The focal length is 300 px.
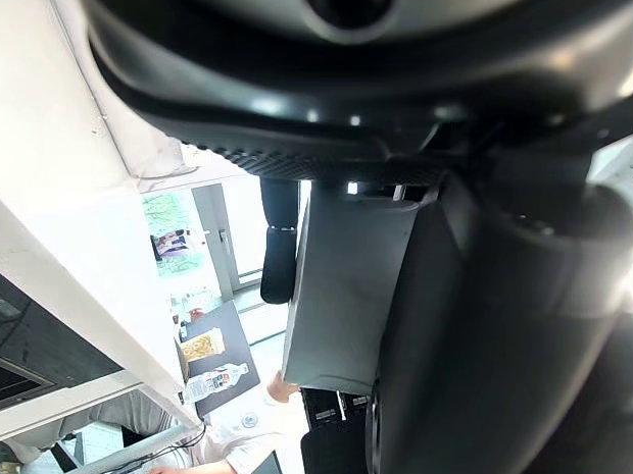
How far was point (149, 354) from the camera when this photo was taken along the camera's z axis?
476 mm

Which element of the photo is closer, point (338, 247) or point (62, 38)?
point (338, 247)

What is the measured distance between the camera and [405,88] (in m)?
0.046

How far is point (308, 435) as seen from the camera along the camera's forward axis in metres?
0.140

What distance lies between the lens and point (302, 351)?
90 millimetres

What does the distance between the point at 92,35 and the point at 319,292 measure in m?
0.067

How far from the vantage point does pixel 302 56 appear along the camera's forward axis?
4.6cm

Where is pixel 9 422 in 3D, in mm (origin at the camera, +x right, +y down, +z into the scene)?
(-487, 295, 481)

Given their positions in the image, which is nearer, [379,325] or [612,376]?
[612,376]

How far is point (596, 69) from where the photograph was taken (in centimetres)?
4.2

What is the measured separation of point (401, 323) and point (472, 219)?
28mm

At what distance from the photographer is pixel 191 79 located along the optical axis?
0.161 ft

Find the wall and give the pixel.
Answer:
(54, 114)

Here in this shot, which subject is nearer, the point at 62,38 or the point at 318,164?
the point at 318,164

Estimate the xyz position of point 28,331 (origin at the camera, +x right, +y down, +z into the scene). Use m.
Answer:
(-0.308, 0.102, 0.335)

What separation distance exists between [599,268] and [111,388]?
27.44 inches

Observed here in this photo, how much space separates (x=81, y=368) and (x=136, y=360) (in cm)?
7.4

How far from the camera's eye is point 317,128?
0.053 metres
